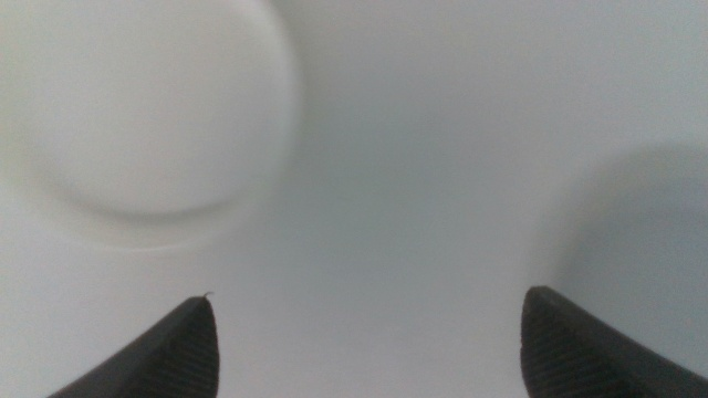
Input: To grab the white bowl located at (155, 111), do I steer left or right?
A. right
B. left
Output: B. left
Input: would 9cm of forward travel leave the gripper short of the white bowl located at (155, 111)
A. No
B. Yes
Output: B. Yes
